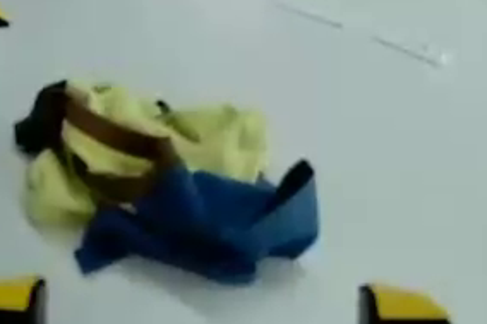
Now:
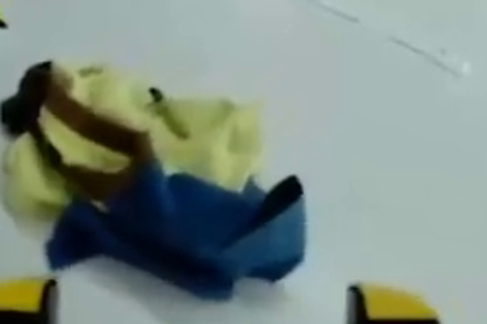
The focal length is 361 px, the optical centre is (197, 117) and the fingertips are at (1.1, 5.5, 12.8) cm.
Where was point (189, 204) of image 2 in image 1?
[212, 197]
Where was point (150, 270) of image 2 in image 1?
[176, 263]
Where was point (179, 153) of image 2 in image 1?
[194, 154]
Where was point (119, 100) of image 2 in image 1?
[131, 112]
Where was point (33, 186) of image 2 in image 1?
[59, 197]
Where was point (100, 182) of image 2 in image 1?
[125, 187]
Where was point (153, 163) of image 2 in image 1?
[176, 164]
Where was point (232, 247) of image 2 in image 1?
[254, 230]
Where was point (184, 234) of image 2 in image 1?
[211, 222]
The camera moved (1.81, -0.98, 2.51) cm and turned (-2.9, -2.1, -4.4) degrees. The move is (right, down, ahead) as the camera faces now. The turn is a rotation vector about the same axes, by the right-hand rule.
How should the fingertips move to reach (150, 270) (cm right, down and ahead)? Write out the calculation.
In image 1: (176, 263)
Lens distortion: significant, but it mostly cancels in the depth
Corrected for the turn = (176, 263) rotated by (2.9, 2.1, 4.4) degrees = (179, 240)
Parallax in y = 240 - 270 = -30 px
Pixels from centre = 240 - 117 = 123 px
Depth = (focal length × move down - pixels from centre × move ahead) / parallax = (361 × (-0.98) - 123 × 2.51) / (-30) = (-353.78 - 308.73) / (-30) = -662.51 / (-30) = 22.1 cm
Right of the camera ≈ -3.1 cm
Down from the camera ≈ 10.0 cm
From the fingertips = (right, down, depth) - fingertips = (-3.1, 10.0, 22.1) - (1.1, 5.5, 12.8) = (-4.2, 4.5, 9.3) cm
Between the fingers? no
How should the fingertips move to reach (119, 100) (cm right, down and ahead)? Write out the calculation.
In image 1: (131, 112)
Lens distortion: small
Corrected for the turn = (131, 112) rotated by (2.9, 2.1, 4.4) degrees = (146, 89)
Parallax in x = 146 - 119 = 27 px
Pixels from centre = 146 - 197 = -51 px
Depth = (focal length × move right - pixels from centre × move ahead) / parallax = (361 × 1.81 - (-51) × 2.51) / 27 = (653.41 - (-128.01)) / 27 = 781.42 / 27 = 28.9 cm
Right of the camera = (x - centre x) × depth / focal length = (119 - 197) × 28.9 / 361 = -6.2 cm
Down from the camera = (y - centre y) × depth / focal length = (100 - 117) × 28.9 / 361 = -1.4 cm
From the fingertips = (right, down, depth) - fingertips = (-6.2, -1.4, 28.9) - (1.1, 5.5, 12.8) = (-7.3, -6.9, 16.1) cm
Between the fingers? no
